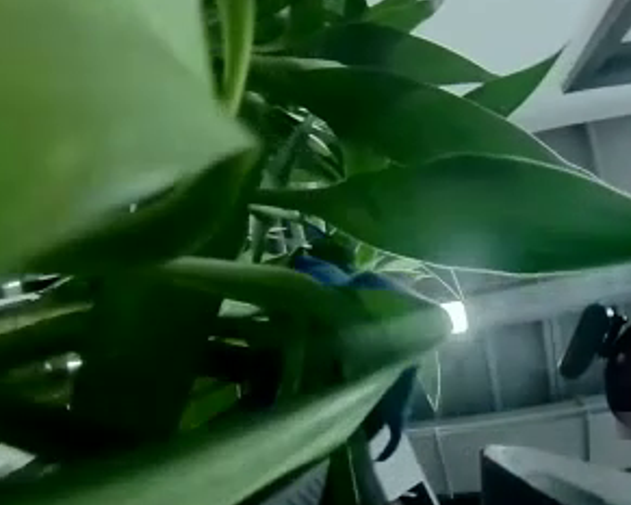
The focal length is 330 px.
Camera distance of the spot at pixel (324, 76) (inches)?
~8.2 in
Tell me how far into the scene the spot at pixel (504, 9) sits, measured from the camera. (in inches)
~23.3 in
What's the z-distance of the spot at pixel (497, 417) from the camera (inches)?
~67.4 in
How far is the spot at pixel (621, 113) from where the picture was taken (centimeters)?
~135.1 cm
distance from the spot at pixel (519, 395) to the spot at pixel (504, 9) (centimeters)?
~220.7 cm
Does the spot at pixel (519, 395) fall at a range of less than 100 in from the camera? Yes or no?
yes
